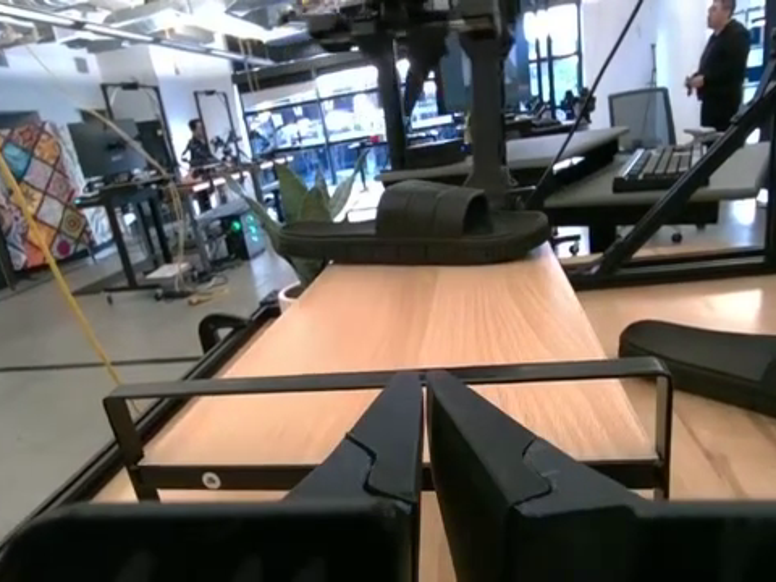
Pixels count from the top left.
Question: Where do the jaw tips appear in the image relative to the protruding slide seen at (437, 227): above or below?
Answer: Below

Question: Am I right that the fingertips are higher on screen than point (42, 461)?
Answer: Yes

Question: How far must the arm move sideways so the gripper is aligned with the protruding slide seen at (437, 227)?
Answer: Right by 0.040 metres

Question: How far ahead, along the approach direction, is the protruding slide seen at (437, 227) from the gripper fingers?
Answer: 0.306 metres

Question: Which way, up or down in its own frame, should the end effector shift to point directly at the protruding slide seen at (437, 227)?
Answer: Down

